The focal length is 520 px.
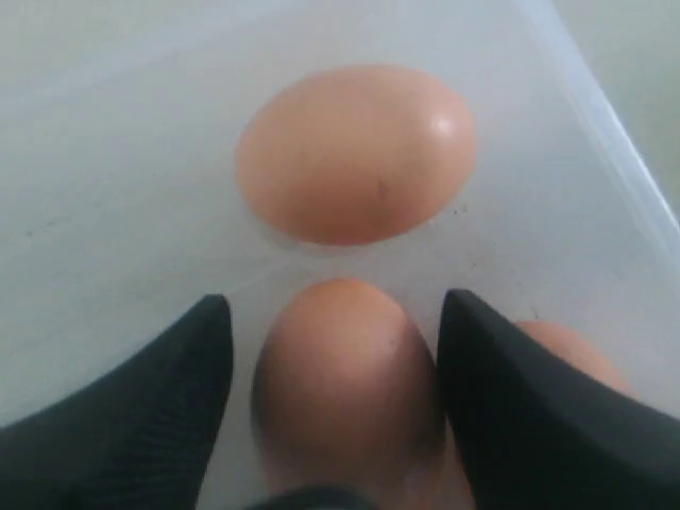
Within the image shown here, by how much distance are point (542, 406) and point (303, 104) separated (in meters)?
0.071

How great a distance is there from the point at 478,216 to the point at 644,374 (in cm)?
6.3

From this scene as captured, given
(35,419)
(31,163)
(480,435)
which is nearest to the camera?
(35,419)

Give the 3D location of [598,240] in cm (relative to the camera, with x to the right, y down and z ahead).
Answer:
(7.5, 0.3, 15.1)

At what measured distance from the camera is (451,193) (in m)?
0.119

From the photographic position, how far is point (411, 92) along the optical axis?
109 millimetres

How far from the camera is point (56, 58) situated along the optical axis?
0.468 feet

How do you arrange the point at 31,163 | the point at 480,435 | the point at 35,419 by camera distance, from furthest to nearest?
the point at 31,163
the point at 480,435
the point at 35,419

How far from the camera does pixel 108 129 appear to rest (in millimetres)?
141

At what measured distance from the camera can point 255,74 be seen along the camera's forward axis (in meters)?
0.148

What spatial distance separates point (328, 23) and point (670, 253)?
119 mm

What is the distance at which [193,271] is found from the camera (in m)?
0.138

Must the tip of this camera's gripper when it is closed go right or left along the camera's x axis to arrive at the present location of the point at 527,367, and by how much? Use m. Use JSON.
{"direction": "right", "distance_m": 0.030}

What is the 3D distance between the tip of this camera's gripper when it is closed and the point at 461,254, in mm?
49

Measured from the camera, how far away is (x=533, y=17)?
160 mm

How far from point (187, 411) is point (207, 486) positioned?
0.186ft

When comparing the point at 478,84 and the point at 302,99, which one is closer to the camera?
the point at 302,99

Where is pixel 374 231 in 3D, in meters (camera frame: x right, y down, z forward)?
(0.008, 0.000, 0.114)

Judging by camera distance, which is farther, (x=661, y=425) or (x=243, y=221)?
(x=243, y=221)

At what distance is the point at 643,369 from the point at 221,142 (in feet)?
0.433

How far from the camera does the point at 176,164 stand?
0.142 metres

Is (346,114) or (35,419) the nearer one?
(35,419)

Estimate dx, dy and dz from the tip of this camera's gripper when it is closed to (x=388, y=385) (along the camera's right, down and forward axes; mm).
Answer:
(8, -2, -16)

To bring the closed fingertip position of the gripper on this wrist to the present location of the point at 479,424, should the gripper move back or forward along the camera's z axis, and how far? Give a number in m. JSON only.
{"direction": "back", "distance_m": 0.026}

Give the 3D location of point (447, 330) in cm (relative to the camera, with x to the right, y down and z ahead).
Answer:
(2.4, 2.1, 11.3)

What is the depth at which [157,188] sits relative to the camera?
140mm

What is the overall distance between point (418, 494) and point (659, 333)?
9.0 centimetres
